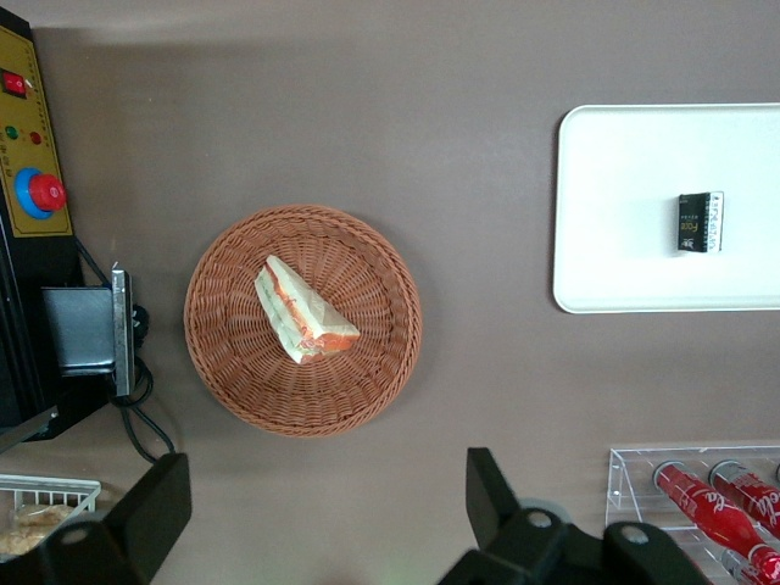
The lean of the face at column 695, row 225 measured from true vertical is 5°.
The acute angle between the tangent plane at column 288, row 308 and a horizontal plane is 46°.
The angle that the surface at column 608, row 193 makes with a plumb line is 90°.
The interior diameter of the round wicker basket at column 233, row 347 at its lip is 10.8in.
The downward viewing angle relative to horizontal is 81°.
